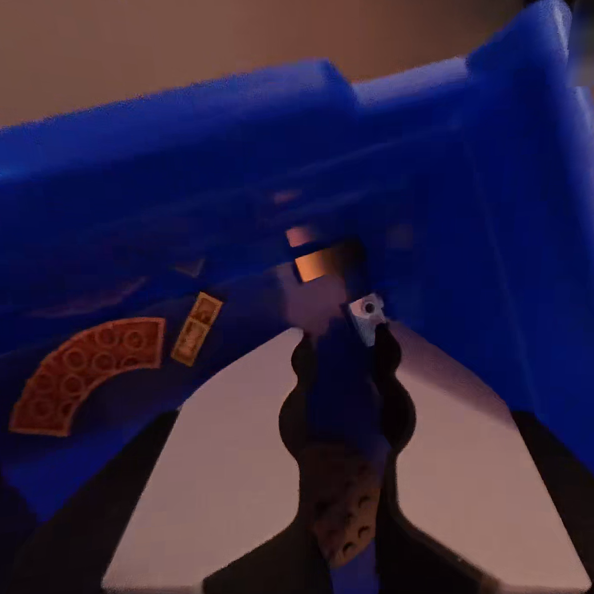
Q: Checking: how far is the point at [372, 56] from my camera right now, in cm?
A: Its depth is about 17.9 centimeters.
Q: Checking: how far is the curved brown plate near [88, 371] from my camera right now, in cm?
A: Its depth is about 14.9 centimeters.
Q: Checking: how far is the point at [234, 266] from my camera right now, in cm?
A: Its depth is about 14.9 centimeters.
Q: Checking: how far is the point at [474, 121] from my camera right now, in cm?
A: Its depth is about 8.4 centimeters.
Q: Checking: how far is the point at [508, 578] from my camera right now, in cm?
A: Its depth is about 5.5 centimeters.
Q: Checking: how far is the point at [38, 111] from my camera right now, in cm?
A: Its depth is about 17.3 centimeters.
